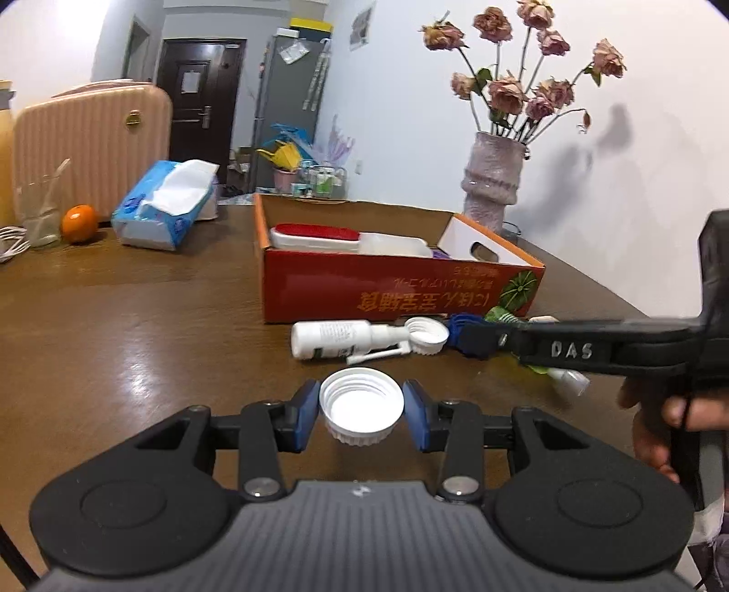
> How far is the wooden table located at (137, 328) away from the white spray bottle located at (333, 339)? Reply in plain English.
Best guess: 17.5 cm.
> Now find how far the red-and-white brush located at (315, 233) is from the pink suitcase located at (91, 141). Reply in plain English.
About 40.5 cm apart.
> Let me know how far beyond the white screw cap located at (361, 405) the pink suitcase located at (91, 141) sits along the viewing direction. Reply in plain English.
Looks like 21.5 cm.
